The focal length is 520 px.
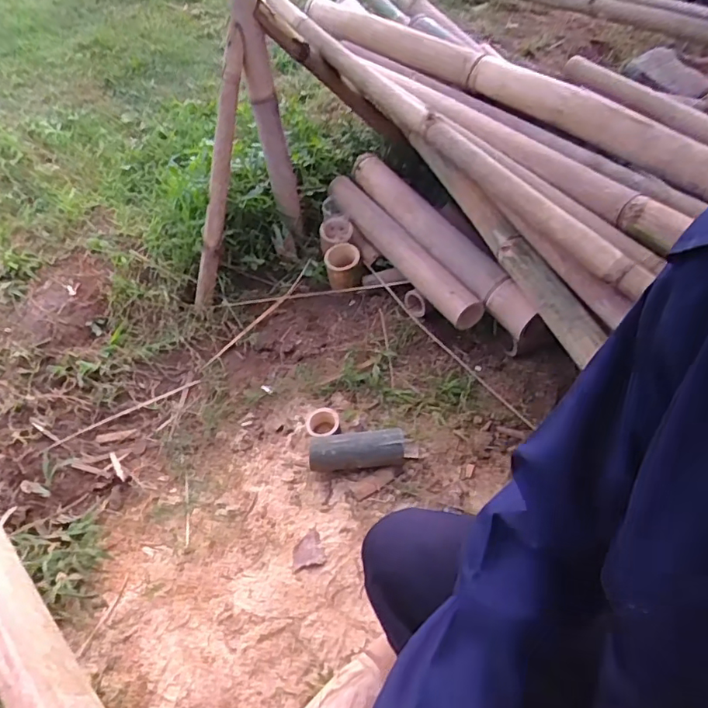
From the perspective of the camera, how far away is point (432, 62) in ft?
3.399

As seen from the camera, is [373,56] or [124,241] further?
[124,241]

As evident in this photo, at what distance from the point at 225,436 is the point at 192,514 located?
161 millimetres

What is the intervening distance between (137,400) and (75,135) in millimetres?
976

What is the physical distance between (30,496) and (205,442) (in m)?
0.318

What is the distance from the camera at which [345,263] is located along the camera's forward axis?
1159 millimetres

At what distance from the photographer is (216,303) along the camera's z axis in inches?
46.70

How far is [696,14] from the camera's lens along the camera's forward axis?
1.280 m

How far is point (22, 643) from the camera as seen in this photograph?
54.4 cm

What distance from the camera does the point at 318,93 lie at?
62.61 inches

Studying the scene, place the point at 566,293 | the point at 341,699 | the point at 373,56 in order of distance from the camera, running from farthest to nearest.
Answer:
the point at 373,56, the point at 566,293, the point at 341,699

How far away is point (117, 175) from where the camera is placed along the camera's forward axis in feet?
4.503

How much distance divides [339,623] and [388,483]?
230 millimetres

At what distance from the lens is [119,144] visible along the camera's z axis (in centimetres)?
150.6

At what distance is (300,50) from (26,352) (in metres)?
0.849

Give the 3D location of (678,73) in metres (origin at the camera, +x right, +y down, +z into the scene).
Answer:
(0.858, -0.743, 1.380)

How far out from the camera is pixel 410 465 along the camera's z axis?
3.017 feet

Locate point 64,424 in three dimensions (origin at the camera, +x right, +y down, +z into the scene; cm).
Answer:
(-57.4, 13.9, 103.1)

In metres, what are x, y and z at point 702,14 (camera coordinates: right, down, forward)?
(0.856, -0.833, 1.279)

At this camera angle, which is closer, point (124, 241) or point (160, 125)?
point (124, 241)

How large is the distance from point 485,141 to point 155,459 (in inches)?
32.44

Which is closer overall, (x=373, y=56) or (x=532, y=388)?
(x=532, y=388)

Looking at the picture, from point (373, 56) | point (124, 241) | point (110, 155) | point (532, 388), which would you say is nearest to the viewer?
point (532, 388)
